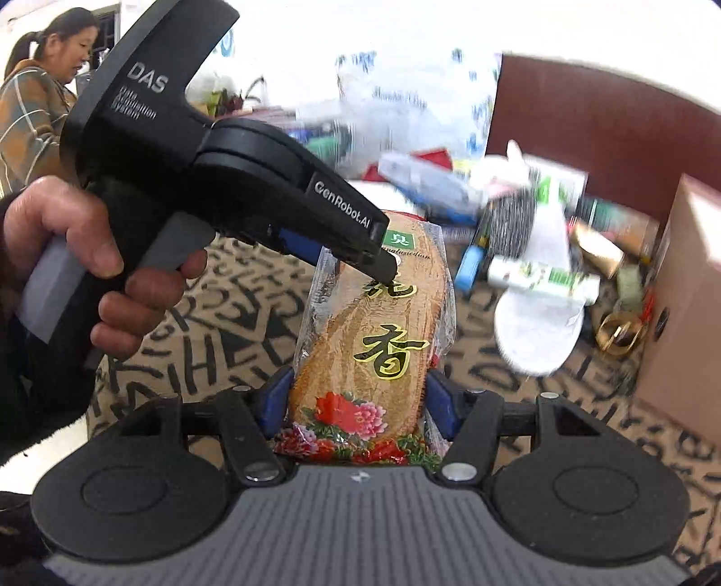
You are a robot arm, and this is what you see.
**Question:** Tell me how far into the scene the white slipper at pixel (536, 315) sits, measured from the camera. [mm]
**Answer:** 250

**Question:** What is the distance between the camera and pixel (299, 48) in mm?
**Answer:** 768

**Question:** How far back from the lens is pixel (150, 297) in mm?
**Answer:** 116

